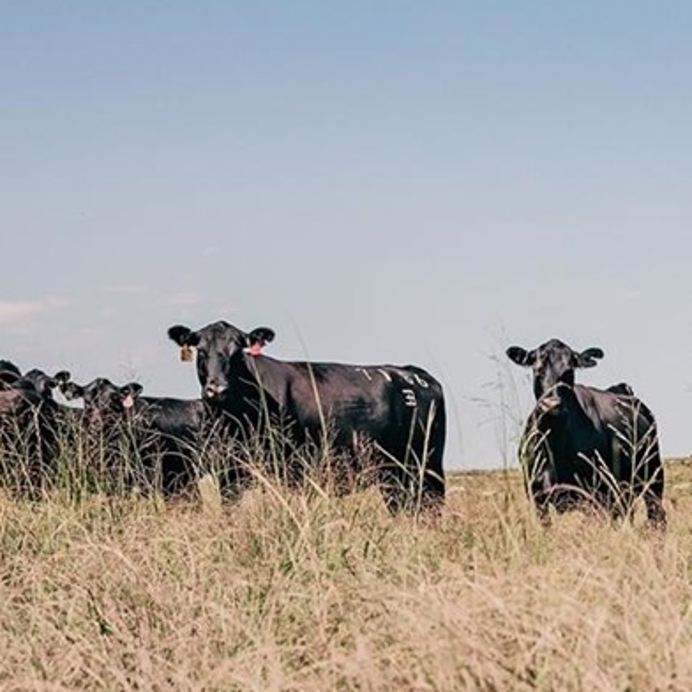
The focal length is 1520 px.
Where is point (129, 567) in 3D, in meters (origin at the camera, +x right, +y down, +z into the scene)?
(-0.93, 0.96, 6.70)

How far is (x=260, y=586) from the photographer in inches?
255

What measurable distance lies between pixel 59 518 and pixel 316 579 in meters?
2.33

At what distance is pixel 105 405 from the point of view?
18.5 m

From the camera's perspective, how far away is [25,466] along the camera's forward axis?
9.76 m

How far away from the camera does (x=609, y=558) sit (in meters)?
6.77

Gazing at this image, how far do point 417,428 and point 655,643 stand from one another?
510 inches

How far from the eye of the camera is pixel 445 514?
333 inches

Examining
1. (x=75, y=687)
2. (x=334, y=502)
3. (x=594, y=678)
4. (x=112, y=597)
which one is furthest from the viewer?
(x=334, y=502)

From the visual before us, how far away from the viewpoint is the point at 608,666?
15.2 feet

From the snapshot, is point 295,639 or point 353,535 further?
point 353,535

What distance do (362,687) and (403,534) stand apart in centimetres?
284

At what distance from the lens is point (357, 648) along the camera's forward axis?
4990 millimetres

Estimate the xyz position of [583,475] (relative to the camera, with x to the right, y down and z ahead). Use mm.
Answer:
(2480, 1353, 15878)

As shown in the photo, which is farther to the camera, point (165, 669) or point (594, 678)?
point (165, 669)

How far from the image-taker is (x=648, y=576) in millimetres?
5931

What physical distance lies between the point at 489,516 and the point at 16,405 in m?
9.66

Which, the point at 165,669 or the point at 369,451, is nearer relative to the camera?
the point at 165,669

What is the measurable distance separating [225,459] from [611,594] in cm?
996

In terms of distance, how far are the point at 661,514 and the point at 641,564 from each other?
7399mm

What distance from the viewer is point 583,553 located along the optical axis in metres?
6.70

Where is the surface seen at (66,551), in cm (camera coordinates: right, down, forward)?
(-136, 100, 756)

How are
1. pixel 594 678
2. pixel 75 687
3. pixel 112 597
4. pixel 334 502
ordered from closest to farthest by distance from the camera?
pixel 594 678 → pixel 75 687 → pixel 112 597 → pixel 334 502
